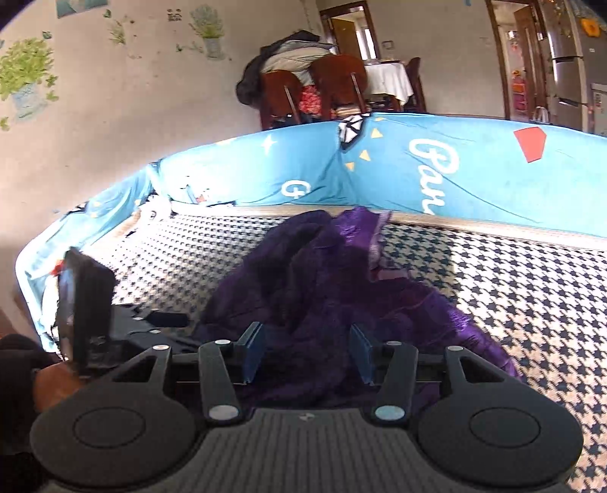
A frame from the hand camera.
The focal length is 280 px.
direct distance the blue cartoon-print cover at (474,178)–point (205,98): 163 centimetres.
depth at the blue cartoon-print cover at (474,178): 38 centimetres.
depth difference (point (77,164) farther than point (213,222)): 24 centimetres.
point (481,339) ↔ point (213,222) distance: 61 centimetres.
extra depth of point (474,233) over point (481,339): 16 centimetres.
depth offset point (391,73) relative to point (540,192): 120 centimetres.
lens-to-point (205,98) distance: 144 centimetres.
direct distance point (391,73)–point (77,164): 190 centimetres.
